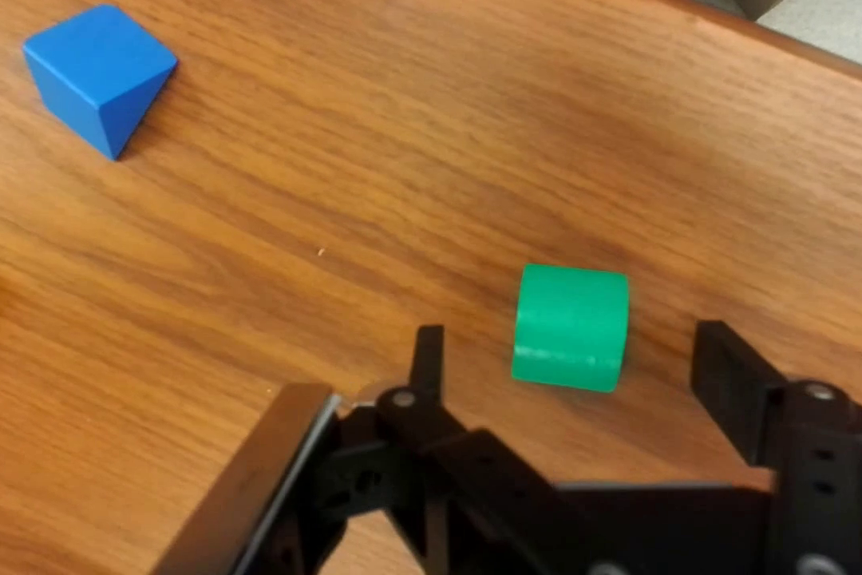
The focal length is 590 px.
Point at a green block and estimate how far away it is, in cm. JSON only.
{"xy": [574, 300], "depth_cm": 16.2}
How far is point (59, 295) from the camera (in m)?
0.21
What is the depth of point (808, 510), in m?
0.08
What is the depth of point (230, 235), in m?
0.19
